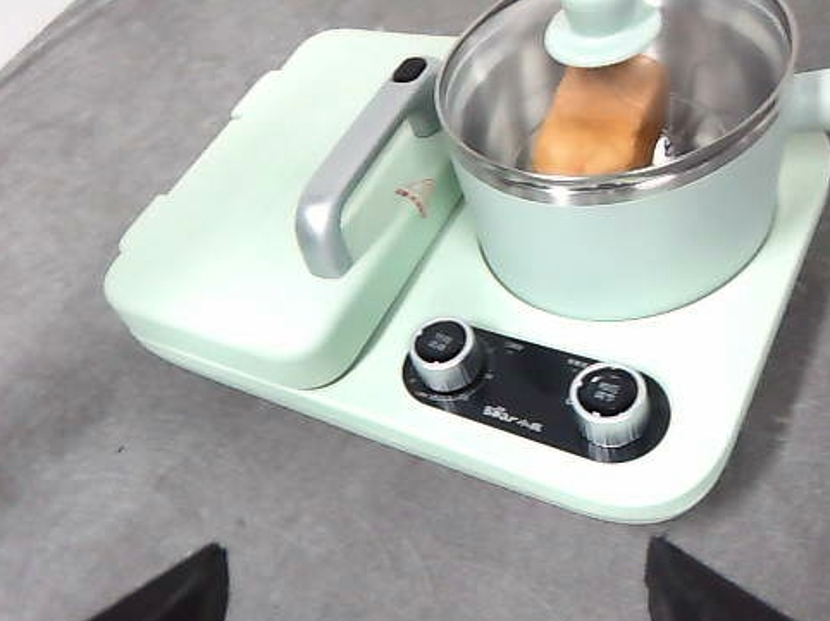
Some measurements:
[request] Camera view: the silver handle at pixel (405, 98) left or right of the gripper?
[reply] left
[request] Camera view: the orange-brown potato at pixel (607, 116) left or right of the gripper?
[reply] right
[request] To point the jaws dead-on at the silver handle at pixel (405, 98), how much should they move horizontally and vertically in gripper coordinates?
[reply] 1.6 centimeters to the left and 6.3 centimeters up
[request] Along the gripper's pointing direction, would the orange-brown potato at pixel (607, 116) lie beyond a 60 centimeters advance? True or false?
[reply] false
